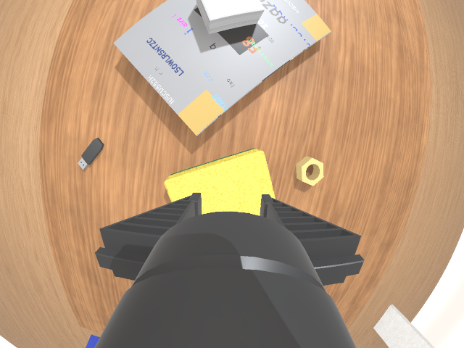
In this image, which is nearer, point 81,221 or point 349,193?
point 81,221

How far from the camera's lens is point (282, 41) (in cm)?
19.0

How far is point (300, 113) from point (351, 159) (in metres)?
0.109

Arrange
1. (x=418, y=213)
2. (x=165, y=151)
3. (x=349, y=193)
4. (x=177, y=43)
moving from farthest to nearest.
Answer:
(x=418, y=213) → (x=349, y=193) → (x=165, y=151) → (x=177, y=43)

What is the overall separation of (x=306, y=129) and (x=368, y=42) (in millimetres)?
203

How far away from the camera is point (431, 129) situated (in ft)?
3.864

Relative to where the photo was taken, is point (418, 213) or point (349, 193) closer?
point (349, 193)

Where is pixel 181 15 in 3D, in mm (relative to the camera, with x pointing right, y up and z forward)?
(-56, 174, 169)

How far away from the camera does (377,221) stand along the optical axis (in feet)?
0.987

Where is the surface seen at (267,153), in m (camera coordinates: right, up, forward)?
(0.043, 0.025, 0.246)

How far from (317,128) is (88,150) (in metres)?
0.297

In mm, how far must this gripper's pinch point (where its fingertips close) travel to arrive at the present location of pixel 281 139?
133

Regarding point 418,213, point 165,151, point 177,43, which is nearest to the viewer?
point 177,43

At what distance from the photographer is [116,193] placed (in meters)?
0.231

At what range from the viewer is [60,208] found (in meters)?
0.223

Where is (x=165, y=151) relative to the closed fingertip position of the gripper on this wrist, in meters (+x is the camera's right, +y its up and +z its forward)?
(-0.078, 0.050, 0.081)

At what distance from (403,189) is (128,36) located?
504mm

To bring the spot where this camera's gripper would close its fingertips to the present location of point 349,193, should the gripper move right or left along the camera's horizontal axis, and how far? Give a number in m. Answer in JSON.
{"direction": "right", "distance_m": 0.183}

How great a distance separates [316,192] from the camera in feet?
0.877

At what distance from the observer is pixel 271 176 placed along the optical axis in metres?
0.253

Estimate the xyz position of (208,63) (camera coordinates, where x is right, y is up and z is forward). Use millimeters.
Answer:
(-24, 115, 187)

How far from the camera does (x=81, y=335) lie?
118.1 cm

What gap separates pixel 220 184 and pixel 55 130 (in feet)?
0.790

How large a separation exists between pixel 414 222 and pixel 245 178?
2152 millimetres

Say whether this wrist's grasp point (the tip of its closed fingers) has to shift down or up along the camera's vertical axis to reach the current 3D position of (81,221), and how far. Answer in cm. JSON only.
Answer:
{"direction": "down", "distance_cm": 4.5}

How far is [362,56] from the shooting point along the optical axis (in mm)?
233

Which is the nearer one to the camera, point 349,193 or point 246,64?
point 246,64
